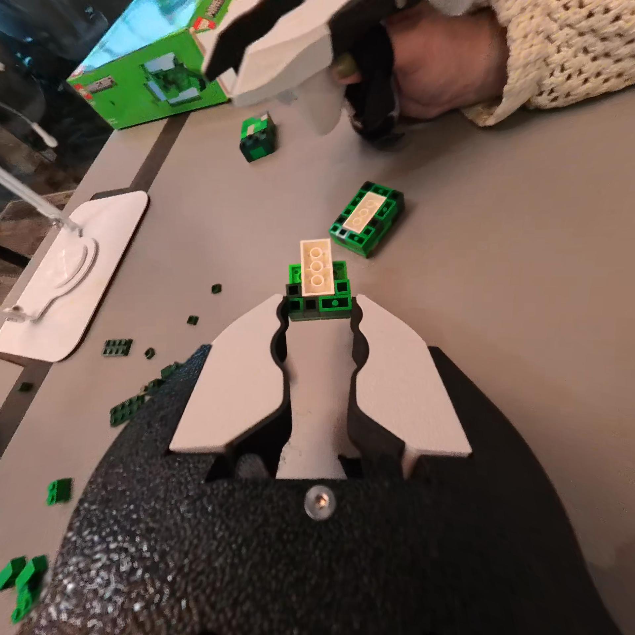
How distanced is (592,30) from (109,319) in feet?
1.40

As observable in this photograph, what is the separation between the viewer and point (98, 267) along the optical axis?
0.31m

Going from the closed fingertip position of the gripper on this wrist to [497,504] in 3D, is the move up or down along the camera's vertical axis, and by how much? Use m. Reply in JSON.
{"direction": "down", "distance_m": 0.046}

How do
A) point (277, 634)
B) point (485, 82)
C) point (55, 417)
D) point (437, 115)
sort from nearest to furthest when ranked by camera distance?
point (277, 634)
point (485, 82)
point (437, 115)
point (55, 417)

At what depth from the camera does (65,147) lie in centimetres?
221.0

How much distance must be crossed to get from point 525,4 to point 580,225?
0.13 metres

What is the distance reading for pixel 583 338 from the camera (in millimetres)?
134

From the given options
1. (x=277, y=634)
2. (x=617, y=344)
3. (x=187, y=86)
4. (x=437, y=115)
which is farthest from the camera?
(x=187, y=86)

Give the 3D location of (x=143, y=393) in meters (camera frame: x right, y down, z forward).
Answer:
(-0.140, 0.061, 0.214)

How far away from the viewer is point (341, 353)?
0.18 m

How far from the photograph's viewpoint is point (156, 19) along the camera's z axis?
0.35 meters

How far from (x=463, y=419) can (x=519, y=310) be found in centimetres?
11.4

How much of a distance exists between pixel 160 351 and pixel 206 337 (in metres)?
0.05

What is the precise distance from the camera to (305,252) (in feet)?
0.47

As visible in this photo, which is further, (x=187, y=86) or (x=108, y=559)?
(x=187, y=86)

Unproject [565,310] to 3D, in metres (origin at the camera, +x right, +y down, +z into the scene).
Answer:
(0.132, -0.004, 0.142)

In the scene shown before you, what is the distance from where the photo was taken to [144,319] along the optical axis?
0.26 metres

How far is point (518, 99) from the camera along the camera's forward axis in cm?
17.8

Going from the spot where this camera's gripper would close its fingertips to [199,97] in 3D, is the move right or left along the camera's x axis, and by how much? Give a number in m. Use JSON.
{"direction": "left", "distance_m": 0.161}

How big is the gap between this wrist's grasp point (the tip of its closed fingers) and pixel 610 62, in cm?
23.1

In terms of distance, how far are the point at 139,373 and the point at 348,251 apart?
8.07 inches

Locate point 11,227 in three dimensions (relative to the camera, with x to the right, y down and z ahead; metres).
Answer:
(-2.737, -0.807, 2.385)

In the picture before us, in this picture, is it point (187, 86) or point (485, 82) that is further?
point (187, 86)

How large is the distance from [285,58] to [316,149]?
0.457 ft

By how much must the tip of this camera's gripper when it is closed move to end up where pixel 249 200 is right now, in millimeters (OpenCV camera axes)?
(-69, -109, 125)

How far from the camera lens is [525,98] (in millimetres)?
182

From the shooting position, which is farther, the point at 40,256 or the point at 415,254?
the point at 40,256
